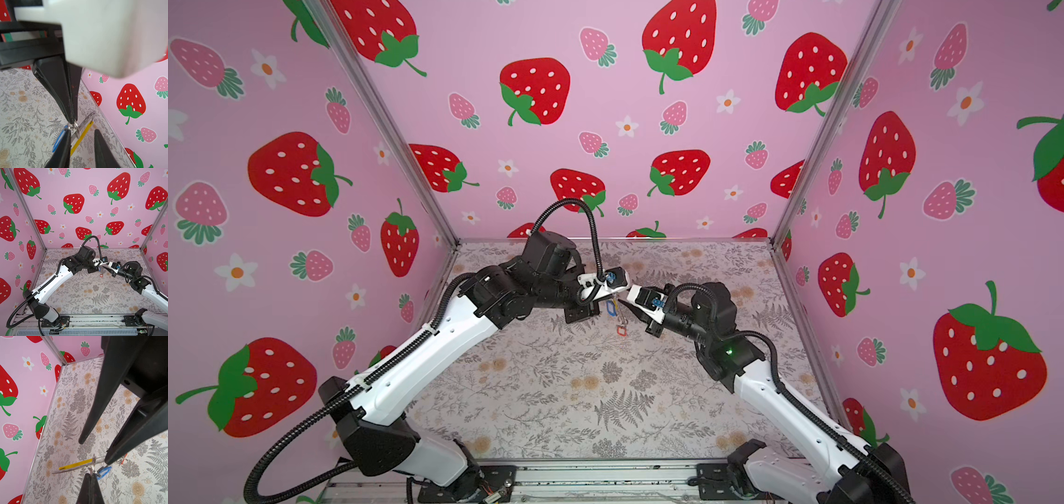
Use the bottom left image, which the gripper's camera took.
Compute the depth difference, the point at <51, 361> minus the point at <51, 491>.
Approximately 23.8 cm.
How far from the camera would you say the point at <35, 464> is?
Approximately 53.6 cm.
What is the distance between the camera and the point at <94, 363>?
Approximately 58.0 cm.
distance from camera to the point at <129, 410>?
Approximately 39.6 cm.
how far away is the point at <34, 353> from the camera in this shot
Approximately 57.5 cm.
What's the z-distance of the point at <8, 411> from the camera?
Approximately 47.7 cm.
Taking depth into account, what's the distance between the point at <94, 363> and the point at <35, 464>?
Approximately 64.6 cm.
